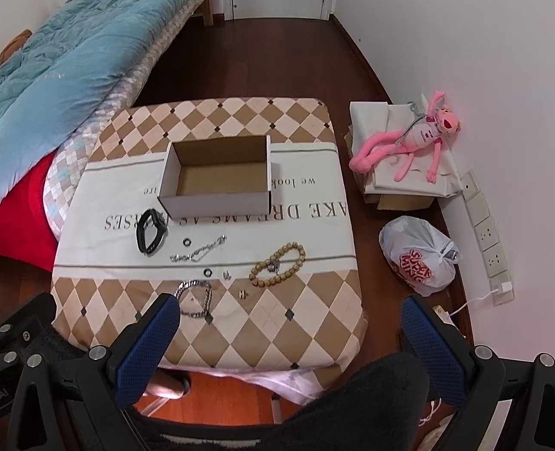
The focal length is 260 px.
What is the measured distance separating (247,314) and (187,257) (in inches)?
5.22

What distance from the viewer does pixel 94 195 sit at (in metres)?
0.458

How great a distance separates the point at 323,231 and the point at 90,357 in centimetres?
40.0

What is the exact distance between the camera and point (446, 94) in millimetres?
726

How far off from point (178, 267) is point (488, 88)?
36.54 inches

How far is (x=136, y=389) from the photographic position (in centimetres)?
6.7

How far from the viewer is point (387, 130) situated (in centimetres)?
90.3

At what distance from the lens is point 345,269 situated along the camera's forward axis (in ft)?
1.338

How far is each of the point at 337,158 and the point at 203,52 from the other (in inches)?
62.50

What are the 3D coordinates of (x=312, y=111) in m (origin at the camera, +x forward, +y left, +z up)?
(0.572, -0.080, 0.266)

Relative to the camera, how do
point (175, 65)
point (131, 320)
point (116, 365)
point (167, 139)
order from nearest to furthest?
1. point (116, 365)
2. point (131, 320)
3. point (167, 139)
4. point (175, 65)

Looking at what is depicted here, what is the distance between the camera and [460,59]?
59.8 centimetres

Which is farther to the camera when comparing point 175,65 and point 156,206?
point 175,65

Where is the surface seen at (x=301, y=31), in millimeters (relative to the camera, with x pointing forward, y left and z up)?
(1687, -172, 1541)

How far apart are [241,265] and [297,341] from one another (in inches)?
5.70

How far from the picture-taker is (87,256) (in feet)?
1.313

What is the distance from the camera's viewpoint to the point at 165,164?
404 mm

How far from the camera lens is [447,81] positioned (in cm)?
70.4

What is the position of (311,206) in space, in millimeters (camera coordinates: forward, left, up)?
(458, -59, 33)

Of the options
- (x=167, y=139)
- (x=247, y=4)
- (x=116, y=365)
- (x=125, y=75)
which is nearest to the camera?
(x=116, y=365)

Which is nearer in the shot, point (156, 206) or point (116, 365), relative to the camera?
point (116, 365)

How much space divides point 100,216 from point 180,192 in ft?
0.588

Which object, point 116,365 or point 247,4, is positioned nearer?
point 116,365
